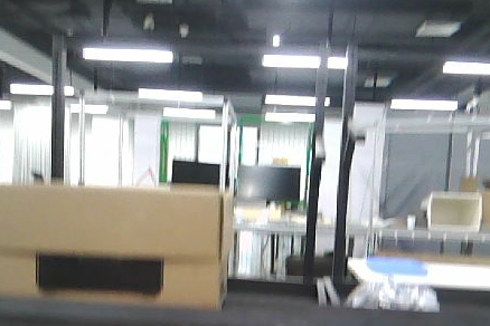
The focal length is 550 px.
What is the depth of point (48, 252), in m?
1.08
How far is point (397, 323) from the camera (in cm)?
101.0
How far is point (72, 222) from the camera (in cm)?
107.4
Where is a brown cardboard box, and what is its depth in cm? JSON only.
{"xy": [177, 229], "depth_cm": 107.2}
